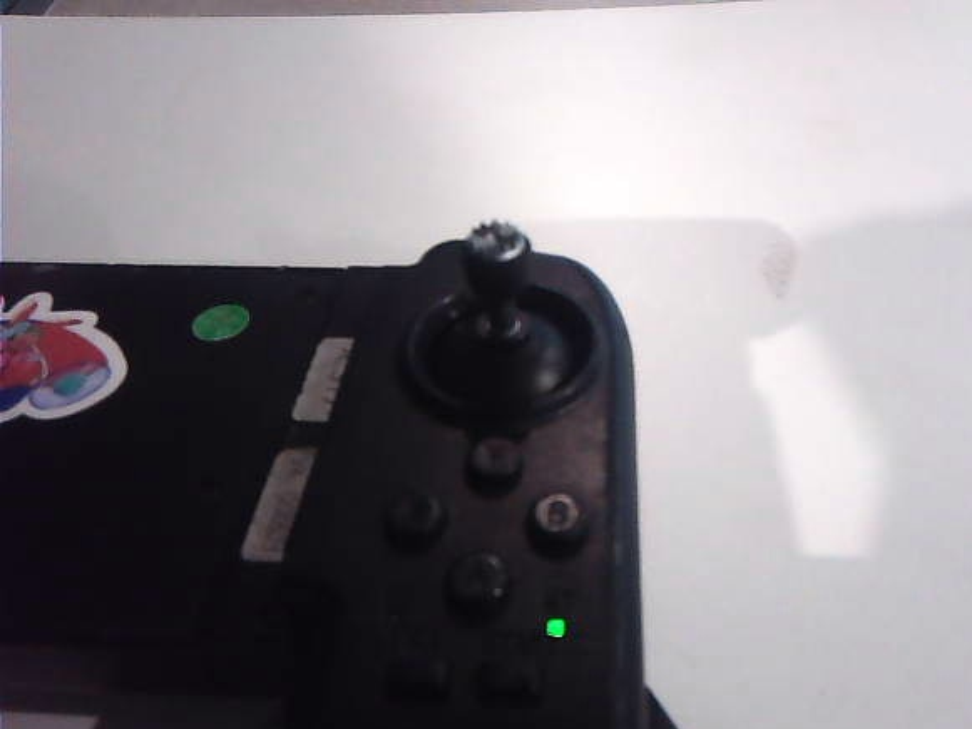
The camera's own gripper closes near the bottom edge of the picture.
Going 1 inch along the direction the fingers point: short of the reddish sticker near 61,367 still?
Yep
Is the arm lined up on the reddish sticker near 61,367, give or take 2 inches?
Nope
